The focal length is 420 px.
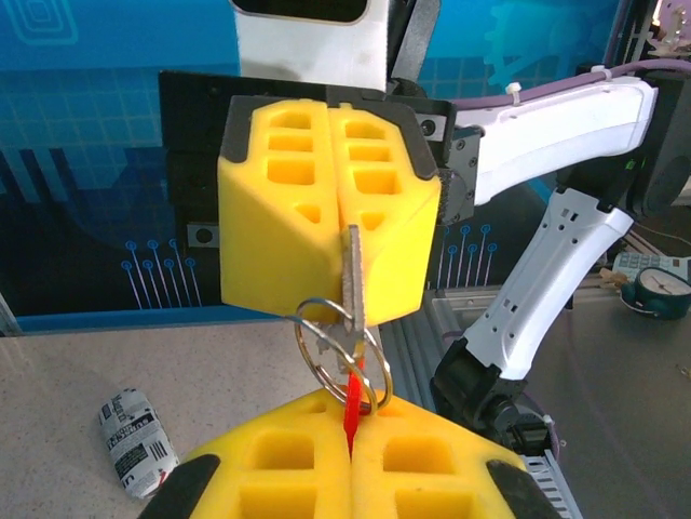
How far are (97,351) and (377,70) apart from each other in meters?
0.701

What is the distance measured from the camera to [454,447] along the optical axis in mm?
67

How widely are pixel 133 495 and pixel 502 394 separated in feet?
1.368

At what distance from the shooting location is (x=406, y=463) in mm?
72

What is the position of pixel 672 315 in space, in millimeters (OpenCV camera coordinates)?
(547, 94, 695)

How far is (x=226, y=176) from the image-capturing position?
0.087m

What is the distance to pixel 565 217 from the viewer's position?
0.403 m

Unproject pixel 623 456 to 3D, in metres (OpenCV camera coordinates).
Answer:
(0.340, 0.242, 0.509)

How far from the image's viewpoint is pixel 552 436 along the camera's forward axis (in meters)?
0.525

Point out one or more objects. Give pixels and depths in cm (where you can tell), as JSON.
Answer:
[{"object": "key", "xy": [354, 276], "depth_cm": 7.1}, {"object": "red keyring", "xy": [352, 412]}]

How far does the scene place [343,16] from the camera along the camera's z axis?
12.9 cm

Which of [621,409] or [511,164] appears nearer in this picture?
[511,164]

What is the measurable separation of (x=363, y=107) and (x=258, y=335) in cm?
62.4

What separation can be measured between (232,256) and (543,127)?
0.274 metres

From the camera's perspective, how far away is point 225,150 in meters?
0.092

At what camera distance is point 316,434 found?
2.77 inches

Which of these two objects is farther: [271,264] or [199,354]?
[199,354]

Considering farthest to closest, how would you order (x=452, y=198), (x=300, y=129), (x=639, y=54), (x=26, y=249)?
(x=26, y=249) > (x=639, y=54) > (x=452, y=198) > (x=300, y=129)
